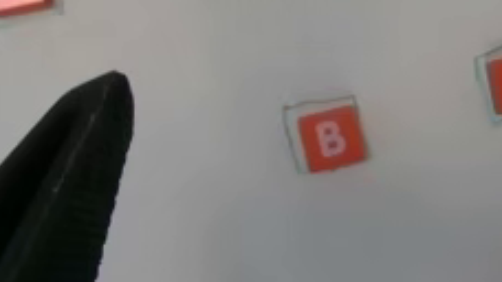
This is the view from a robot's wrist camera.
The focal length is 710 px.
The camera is 0.38 metres above the table.
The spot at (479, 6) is 0.00 metres above the table.
